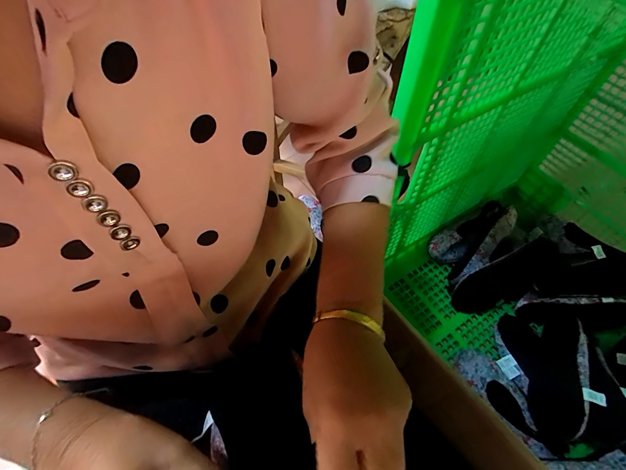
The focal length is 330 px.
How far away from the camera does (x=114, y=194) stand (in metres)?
0.187

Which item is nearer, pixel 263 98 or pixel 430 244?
pixel 263 98

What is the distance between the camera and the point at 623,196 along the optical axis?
0.681 m

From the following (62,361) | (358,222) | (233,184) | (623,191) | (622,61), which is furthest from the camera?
(623,191)

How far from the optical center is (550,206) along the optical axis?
0.814 meters

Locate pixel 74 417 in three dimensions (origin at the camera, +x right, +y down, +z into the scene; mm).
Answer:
(-162, 124, 221)

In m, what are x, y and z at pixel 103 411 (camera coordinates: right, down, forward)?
(-0.148, 0.125, 0.230)

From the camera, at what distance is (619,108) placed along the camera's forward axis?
24.68 inches

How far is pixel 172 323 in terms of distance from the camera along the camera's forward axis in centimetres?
27.2

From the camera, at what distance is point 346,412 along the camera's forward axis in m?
0.189

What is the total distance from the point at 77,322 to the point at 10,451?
0.284 feet

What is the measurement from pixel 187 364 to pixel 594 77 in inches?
34.15

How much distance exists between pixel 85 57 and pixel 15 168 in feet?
0.210

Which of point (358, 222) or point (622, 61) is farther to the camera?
point (622, 61)

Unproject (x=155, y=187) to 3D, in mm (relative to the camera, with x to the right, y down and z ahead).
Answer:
(-100, -30, 207)

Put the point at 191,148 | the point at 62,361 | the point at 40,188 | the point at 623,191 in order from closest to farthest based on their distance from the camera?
the point at 40,188
the point at 191,148
the point at 62,361
the point at 623,191

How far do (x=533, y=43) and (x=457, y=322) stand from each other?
21.11 inches

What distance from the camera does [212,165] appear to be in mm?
219

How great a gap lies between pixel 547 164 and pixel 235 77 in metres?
0.860

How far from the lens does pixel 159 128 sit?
18.8 cm

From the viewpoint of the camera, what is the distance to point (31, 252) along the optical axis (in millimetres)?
194

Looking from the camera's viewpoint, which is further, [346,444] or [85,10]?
[346,444]

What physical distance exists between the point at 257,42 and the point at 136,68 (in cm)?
6.3
